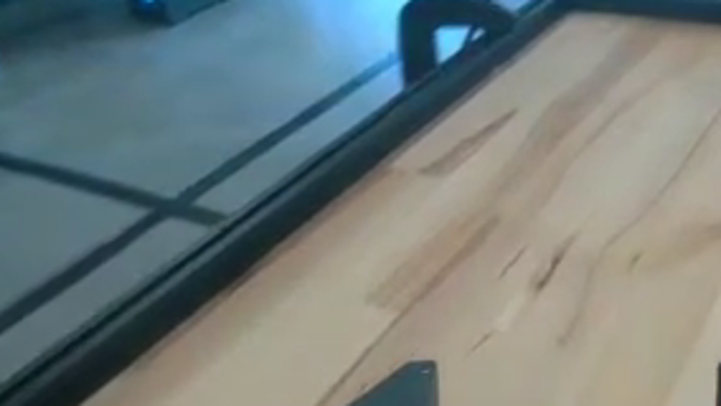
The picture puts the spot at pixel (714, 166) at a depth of 0.45 m.
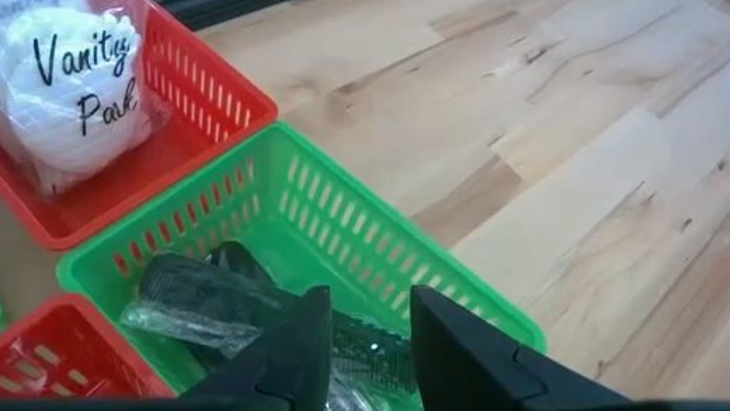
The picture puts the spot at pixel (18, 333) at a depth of 0.14 m.
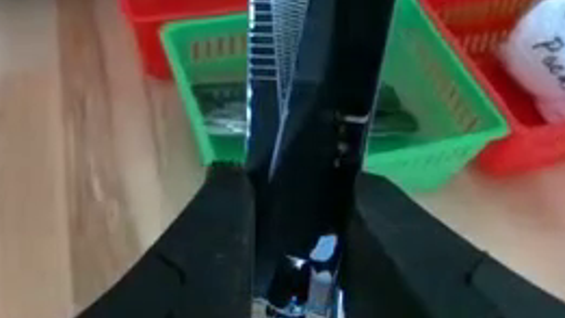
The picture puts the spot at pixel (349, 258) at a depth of 0.09 m.
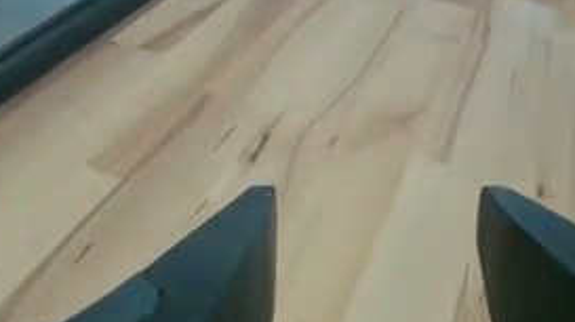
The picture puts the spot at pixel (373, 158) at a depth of 0.39 m.
